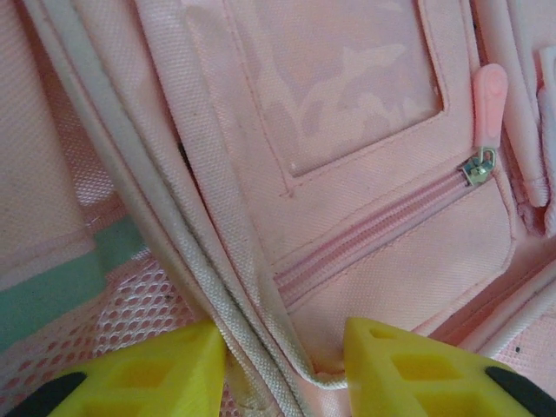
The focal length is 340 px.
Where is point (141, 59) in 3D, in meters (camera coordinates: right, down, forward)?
(-0.027, -0.029, 0.067)

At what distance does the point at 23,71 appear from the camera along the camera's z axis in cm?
6.7

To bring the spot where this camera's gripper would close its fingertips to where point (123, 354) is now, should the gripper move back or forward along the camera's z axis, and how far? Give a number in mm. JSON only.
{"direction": "back", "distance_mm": 23}

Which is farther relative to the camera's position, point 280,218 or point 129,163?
point 280,218

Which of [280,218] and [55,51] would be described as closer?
[55,51]

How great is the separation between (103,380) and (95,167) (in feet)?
0.154

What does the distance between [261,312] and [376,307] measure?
1.54 inches

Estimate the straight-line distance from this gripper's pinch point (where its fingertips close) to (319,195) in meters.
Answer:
0.039

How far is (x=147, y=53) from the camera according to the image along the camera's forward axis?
0.067 metres

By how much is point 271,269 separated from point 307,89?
0.164 feet

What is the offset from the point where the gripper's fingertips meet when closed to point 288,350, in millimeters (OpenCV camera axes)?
(1, 0, -10)

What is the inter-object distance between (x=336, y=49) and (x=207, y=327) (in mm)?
84

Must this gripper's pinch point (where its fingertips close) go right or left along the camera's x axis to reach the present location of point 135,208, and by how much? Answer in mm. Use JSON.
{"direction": "left", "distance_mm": 31}

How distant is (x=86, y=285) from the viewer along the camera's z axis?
79mm

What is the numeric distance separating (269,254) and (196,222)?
0.077ft

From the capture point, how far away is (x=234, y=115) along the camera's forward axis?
0.269 ft

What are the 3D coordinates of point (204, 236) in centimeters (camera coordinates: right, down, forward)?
(-1.6, 0.6, 7.2)

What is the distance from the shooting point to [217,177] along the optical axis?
0.243 feet

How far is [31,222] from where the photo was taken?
70mm

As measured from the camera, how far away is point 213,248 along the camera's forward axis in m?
0.073

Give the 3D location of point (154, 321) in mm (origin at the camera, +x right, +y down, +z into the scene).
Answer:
(-33, 30, 89)

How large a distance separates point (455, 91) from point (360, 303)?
0.081 metres

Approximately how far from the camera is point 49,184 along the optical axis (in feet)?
0.237

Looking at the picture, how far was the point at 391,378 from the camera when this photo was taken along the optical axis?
0.201 feet

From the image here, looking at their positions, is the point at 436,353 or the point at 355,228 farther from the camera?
the point at 355,228
